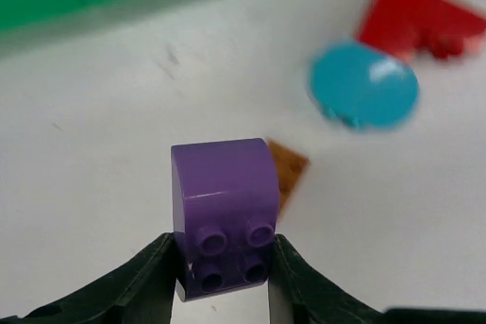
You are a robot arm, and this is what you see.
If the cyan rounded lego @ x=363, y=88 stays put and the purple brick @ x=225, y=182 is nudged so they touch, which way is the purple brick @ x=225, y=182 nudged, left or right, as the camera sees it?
right
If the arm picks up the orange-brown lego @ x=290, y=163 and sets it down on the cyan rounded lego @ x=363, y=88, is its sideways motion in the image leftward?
no
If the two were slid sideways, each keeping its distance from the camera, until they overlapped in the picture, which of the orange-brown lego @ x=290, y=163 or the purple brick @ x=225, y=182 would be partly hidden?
the orange-brown lego
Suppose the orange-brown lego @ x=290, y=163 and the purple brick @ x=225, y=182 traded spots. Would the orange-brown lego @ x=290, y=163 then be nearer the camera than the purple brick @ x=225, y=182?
yes
